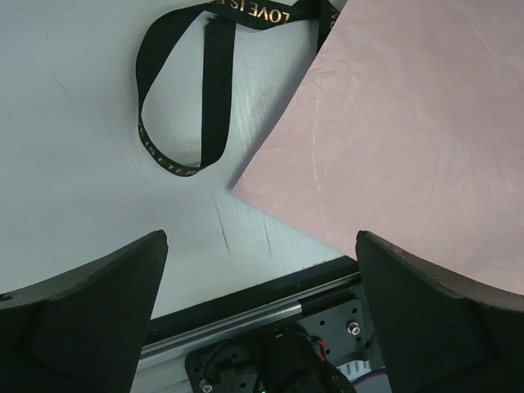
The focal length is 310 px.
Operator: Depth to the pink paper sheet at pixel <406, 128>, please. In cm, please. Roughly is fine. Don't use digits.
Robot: thirty-one centimetres
